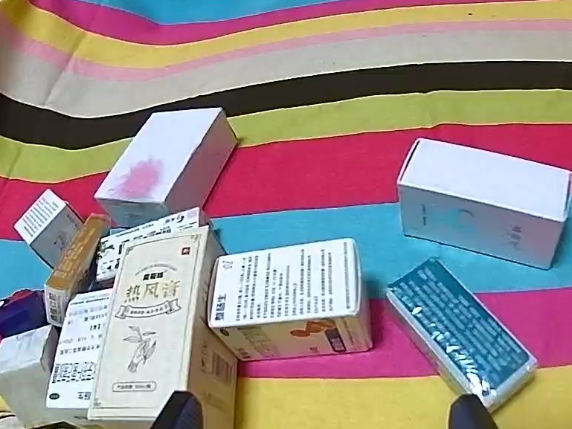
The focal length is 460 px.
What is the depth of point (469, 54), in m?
0.34
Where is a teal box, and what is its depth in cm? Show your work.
Pixel: (458, 332)
Edges: (430, 360), (485, 308)
Size in the image = sqrt((485 - 430)**2 + (360 - 308)**2) = 76 px
True size ~ 3.2 cm
Depth = focal length * true size / size in the image = 460 * 3.2 / 76 = 19.4 cm
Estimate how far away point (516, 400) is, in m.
0.19
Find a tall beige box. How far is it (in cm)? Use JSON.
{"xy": [153, 328], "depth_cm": 18.8}
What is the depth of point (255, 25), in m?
0.45
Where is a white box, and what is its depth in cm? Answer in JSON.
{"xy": [484, 213], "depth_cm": 20.5}
